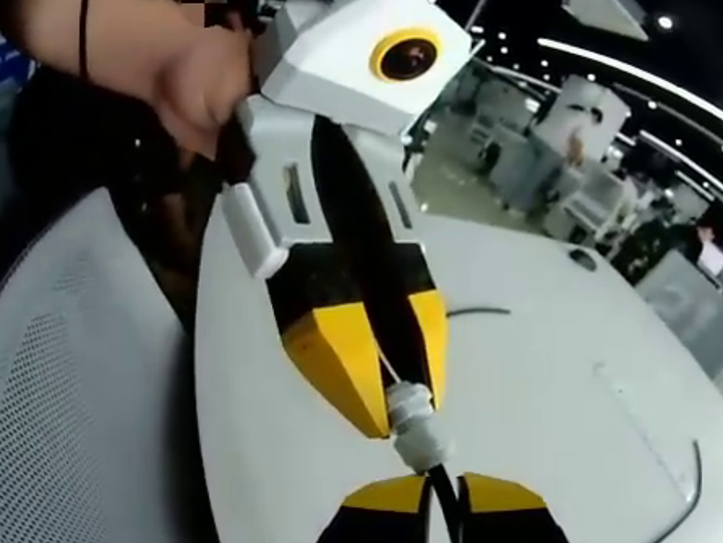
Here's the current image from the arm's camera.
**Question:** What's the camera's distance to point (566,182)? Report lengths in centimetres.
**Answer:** It's roughly 295.6 cm from the lens.

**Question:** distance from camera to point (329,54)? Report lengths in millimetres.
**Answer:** About 99 mm.

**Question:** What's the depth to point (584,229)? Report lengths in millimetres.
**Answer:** Somewhere near 2585 mm.

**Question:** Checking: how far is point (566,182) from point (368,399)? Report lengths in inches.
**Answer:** Estimated: 143.3 in.

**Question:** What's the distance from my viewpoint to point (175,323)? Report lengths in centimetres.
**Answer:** Roughly 34.1 cm.

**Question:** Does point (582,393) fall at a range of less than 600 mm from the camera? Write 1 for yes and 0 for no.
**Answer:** 1

